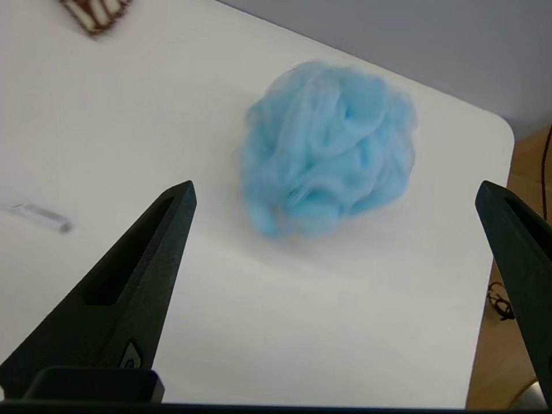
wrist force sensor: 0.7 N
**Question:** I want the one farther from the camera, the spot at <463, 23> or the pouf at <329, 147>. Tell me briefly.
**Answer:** I think the spot at <463, 23>.

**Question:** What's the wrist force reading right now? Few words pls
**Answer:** 0.7 N

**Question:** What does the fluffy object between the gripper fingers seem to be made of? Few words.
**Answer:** soft plastic mesh netting

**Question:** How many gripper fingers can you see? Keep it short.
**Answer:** two fingers

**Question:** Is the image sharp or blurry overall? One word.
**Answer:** Blurry

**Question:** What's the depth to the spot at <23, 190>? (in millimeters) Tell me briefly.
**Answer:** Looks like 369 mm.

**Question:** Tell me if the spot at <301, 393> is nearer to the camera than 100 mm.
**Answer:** No.

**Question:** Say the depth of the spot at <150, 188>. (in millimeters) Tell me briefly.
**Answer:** About 385 mm from the camera.

